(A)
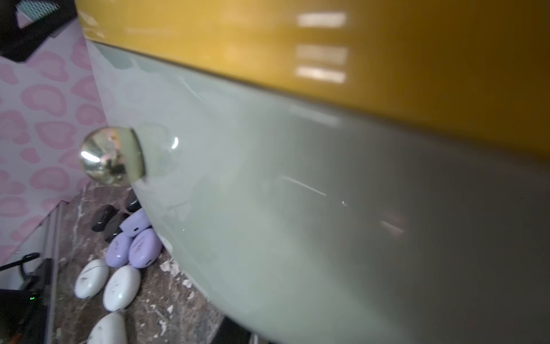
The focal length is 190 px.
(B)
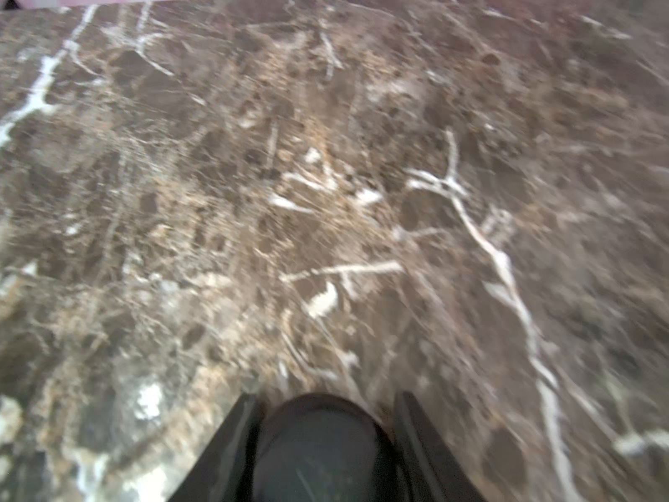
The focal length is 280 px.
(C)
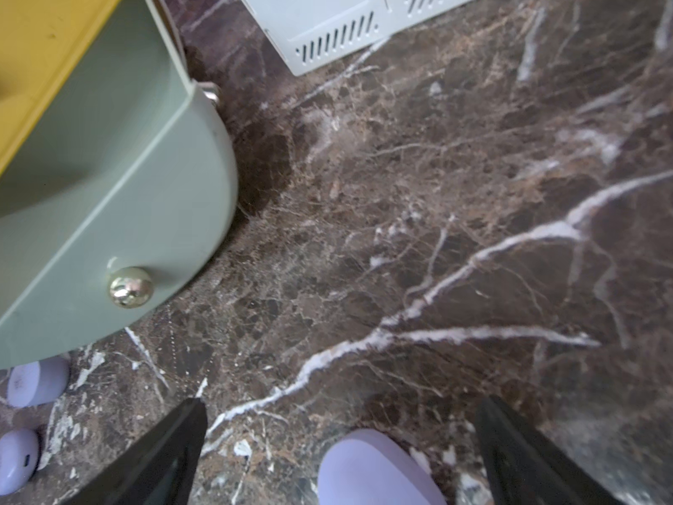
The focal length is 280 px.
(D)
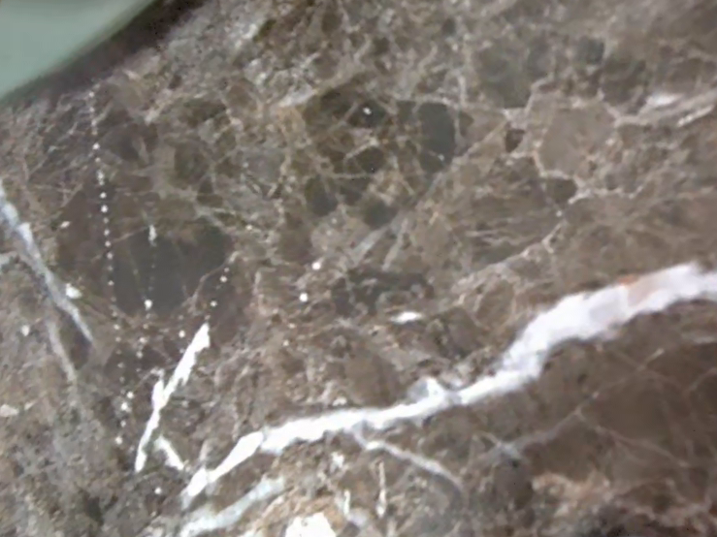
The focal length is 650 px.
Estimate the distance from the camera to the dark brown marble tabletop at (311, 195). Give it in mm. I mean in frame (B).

147

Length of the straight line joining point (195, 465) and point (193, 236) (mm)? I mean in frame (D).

49

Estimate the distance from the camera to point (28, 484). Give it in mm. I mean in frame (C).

265

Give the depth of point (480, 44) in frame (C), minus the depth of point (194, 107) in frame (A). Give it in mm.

121

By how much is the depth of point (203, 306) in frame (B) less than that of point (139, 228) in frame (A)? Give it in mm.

166

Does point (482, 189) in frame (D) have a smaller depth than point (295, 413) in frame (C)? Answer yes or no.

Yes.

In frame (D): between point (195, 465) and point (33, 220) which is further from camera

point (33, 220)

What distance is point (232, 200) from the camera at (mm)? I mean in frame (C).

171

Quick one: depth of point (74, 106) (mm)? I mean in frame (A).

503

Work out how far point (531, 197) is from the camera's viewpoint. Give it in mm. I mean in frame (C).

139

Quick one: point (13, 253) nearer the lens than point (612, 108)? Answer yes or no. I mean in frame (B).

Yes.

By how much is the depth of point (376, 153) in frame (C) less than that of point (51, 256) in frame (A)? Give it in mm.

240

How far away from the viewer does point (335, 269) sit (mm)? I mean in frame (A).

36

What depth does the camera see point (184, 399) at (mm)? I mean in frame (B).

98

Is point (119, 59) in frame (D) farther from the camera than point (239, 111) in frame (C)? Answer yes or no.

No.

